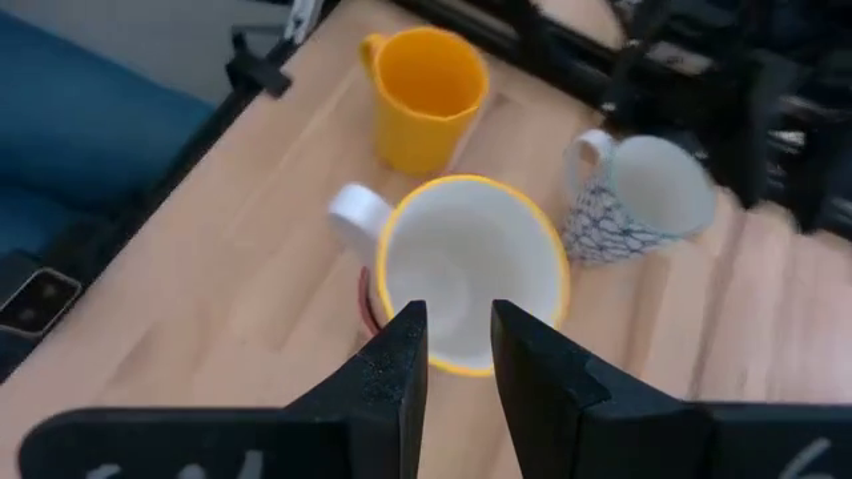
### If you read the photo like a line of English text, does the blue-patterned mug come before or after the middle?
After.

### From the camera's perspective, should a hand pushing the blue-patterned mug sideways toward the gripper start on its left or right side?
Right.

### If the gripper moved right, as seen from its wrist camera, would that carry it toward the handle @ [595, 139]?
Yes.

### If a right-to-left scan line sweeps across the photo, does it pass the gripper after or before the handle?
After.

